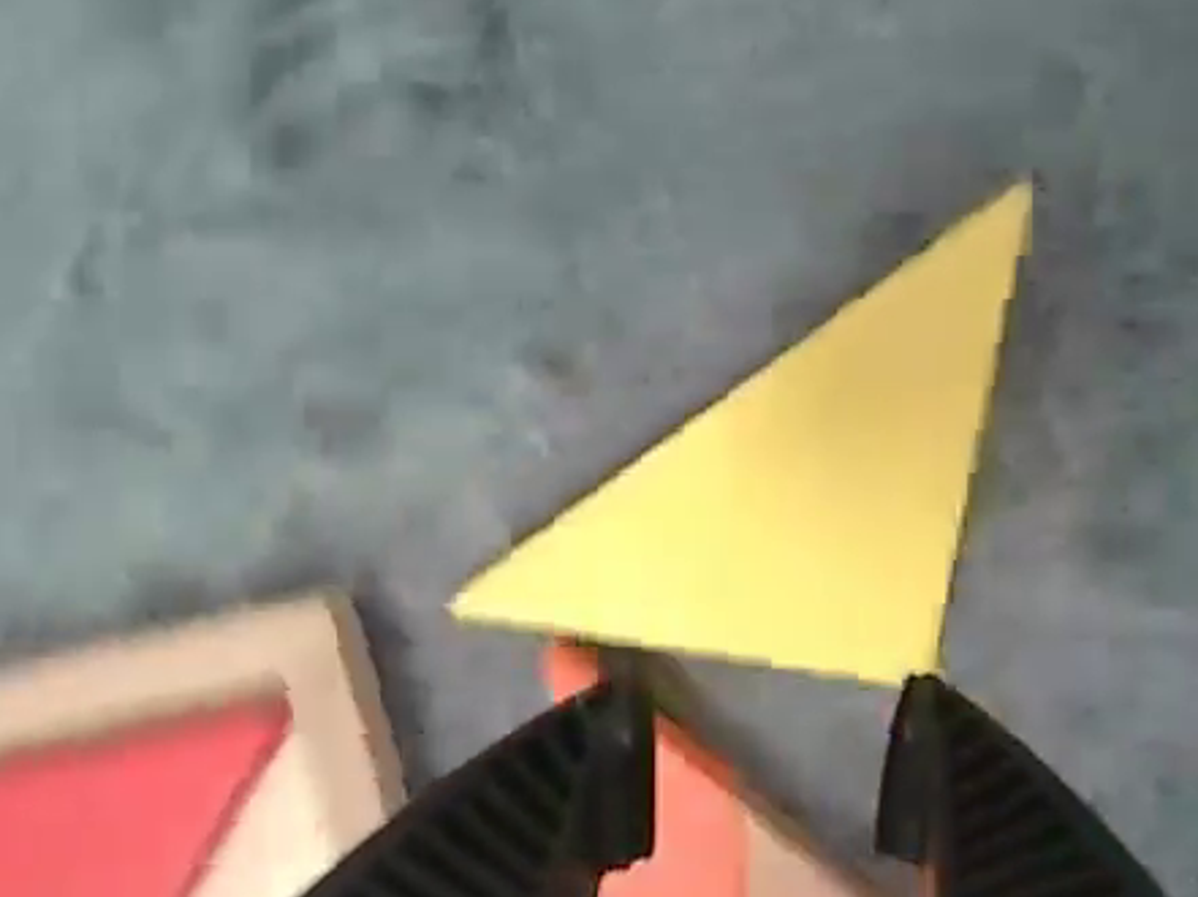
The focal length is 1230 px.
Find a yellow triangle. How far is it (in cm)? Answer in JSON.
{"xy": [800, 487], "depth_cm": 17.5}
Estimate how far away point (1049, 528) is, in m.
0.173
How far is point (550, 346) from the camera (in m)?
0.177
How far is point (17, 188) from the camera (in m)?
0.183
